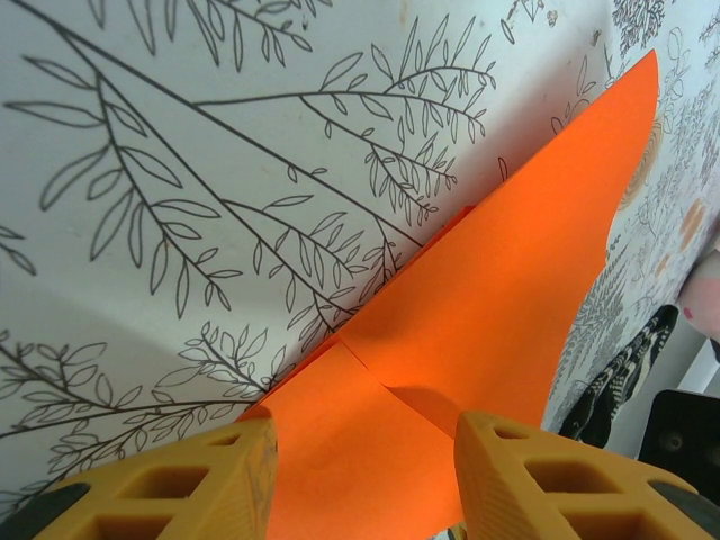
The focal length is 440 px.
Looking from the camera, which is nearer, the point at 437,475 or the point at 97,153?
the point at 97,153

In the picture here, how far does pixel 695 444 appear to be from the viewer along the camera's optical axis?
0.557 ft

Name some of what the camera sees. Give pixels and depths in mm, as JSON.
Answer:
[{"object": "paper", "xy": [495, 280], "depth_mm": 119}]

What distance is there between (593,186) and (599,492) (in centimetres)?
9.6

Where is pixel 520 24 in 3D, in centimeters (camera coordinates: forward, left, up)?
(9.4, -3.6, 5.3)

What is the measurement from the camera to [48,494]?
2.44 inches

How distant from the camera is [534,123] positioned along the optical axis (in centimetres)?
11.6

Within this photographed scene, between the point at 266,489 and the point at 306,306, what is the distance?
0.123ft

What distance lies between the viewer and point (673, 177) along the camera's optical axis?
0.784ft

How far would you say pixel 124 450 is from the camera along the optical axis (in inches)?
2.82

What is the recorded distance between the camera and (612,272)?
234 mm

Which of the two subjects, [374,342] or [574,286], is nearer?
[374,342]

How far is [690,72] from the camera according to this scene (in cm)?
18.3

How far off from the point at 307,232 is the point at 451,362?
0.07 meters

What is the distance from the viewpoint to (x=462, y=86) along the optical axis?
0.09 m

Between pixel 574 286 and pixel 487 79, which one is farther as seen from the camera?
pixel 574 286

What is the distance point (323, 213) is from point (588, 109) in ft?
0.29

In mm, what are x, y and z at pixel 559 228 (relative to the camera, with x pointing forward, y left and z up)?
(131, -61, 12)
